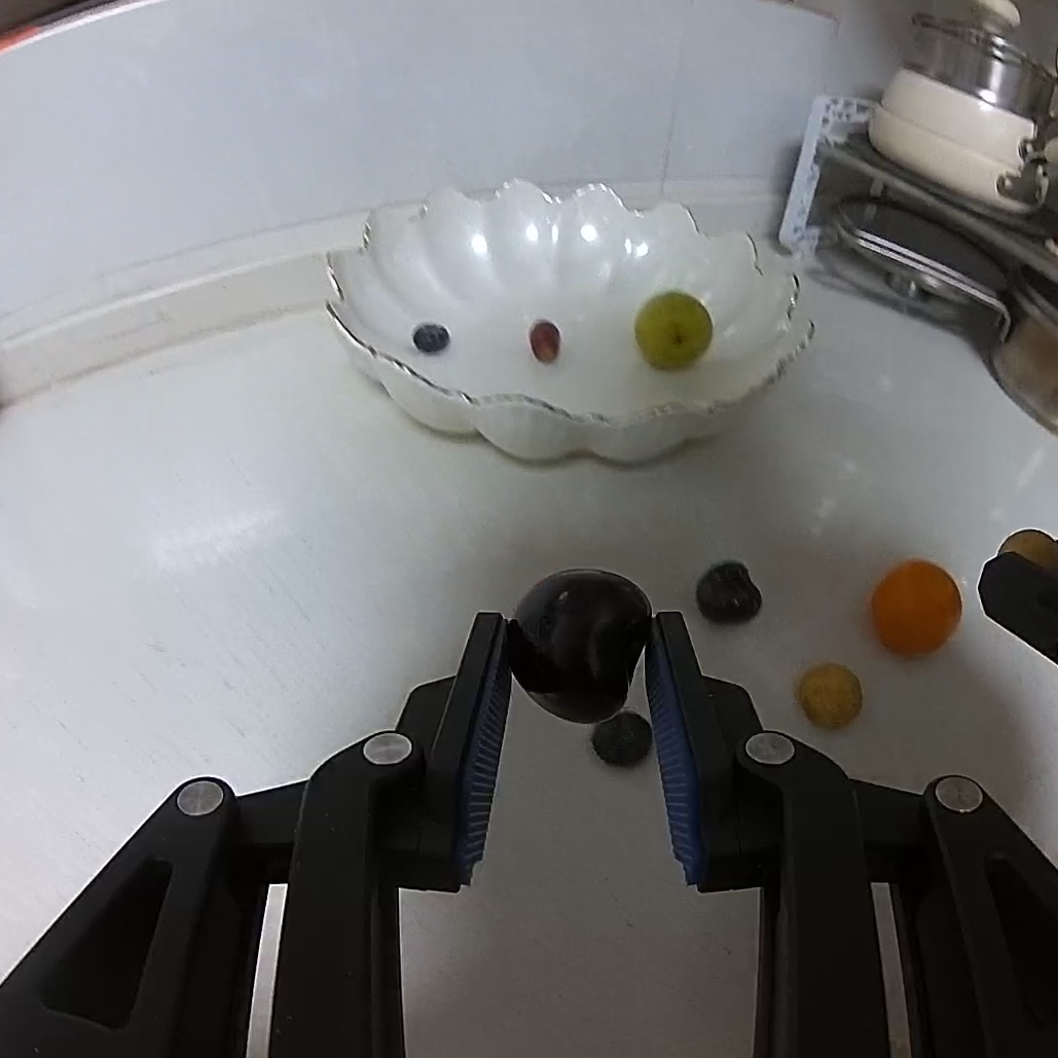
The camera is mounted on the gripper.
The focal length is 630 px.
With pixel rows counted downward from the top edge, which has the smaller row number, the green fruit near x=672, y=325 or the blueberry near x=729, y=598? -> the green fruit
With y measured upward from the image's bottom edge, which of the green fruit near x=672, y=325 or the blueberry near x=729, y=598 comes first when sorting by y ascending? -> the blueberry
